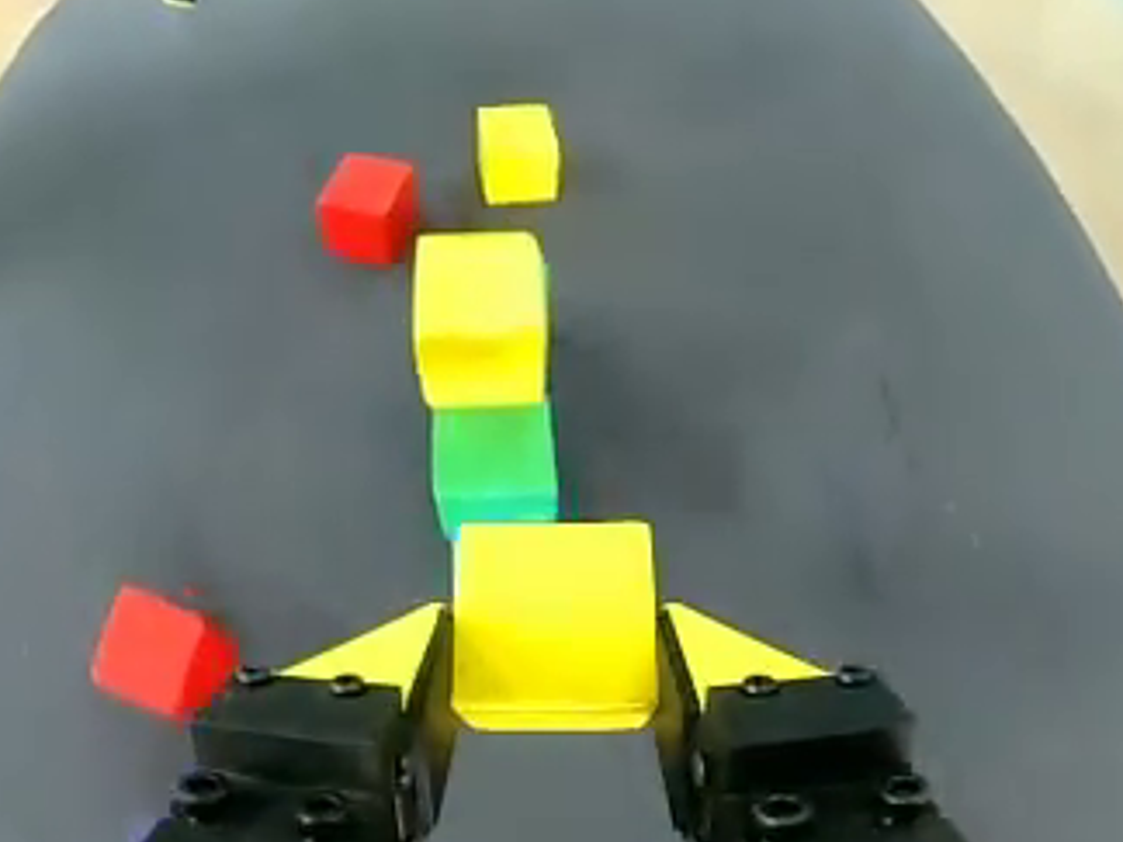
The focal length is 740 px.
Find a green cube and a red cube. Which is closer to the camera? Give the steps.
Green cube: pixel (493, 452), depth ≈ 18.0 cm
Red cube: pixel (369, 202), depth ≈ 26.9 cm
Depths: 18.0 < 26.9
Answer: green cube
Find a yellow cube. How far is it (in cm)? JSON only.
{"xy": [552, 608], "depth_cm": 10.0}
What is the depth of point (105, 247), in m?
0.282
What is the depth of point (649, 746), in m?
0.191
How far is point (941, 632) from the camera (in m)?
0.216
